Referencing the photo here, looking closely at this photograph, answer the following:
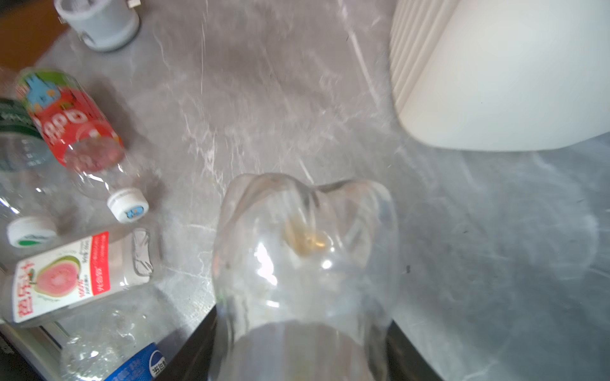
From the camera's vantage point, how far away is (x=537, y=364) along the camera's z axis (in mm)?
187

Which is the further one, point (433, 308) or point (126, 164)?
point (126, 164)

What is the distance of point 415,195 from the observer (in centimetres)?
23.2

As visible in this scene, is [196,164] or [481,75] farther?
[196,164]

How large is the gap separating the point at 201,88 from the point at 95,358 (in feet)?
0.927

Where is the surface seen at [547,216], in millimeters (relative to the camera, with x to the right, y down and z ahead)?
(254, 30, 217)

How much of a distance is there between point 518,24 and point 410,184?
5.87 inches

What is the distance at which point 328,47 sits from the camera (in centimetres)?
29.3

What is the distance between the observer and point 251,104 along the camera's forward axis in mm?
280

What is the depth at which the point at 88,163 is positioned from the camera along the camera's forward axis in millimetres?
239

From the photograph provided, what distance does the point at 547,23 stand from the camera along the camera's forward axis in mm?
102

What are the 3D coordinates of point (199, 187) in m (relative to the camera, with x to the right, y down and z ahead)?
(-0.118, 0.004, 0.256)

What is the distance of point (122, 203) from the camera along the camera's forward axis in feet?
0.701

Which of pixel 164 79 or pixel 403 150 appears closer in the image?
pixel 403 150

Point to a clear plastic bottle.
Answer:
[303, 264]

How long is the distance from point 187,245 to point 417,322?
24.8cm

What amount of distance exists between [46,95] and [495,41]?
405 mm

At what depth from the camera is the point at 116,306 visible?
0.230 meters
